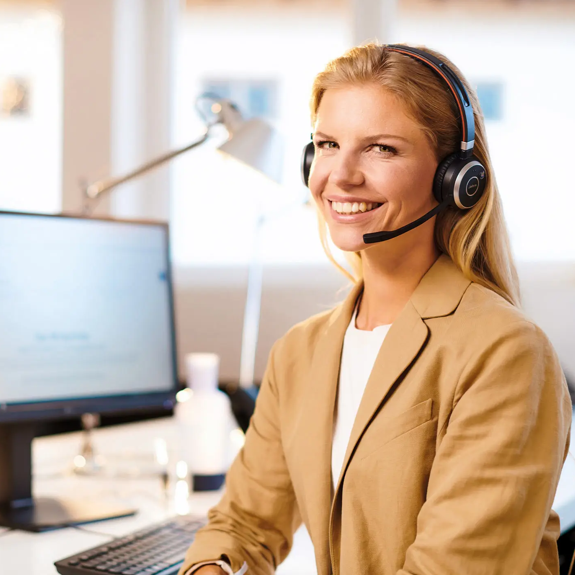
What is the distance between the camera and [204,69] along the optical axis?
98.2 inches

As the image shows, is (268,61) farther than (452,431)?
Yes

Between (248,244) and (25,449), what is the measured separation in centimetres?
127

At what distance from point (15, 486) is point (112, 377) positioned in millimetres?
260

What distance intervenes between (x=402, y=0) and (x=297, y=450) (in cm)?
192

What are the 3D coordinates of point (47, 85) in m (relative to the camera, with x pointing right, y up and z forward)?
(-0.87, 0.73, 2.55)

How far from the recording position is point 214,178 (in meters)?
2.48

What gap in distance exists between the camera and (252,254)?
2.12 meters

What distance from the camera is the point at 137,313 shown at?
1426 mm

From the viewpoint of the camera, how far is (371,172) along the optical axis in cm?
90

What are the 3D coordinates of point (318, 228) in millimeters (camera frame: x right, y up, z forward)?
(51, 96, 1145)

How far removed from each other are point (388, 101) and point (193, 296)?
1461 mm

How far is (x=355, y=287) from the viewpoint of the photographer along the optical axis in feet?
3.54

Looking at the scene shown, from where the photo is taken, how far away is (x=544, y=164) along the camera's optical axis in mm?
2328

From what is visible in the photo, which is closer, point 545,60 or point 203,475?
point 203,475

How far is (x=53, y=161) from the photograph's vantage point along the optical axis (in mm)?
2538

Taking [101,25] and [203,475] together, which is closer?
[203,475]

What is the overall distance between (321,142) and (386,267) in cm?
20

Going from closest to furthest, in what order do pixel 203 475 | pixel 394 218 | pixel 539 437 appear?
1. pixel 539 437
2. pixel 394 218
3. pixel 203 475

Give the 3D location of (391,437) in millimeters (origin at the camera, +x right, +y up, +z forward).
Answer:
(127, -184, 860)

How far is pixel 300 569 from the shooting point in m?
1.06

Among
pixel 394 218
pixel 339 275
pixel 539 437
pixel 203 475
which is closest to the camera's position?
pixel 539 437

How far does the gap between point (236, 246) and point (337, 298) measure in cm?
41
